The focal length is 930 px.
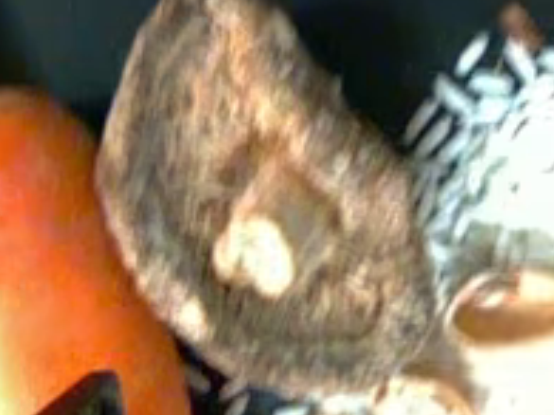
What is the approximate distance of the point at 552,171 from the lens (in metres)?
0.142

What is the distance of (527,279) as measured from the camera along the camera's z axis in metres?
0.146

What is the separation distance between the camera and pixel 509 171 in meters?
0.143

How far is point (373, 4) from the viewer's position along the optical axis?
0.451 ft

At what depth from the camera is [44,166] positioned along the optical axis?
5.26 inches
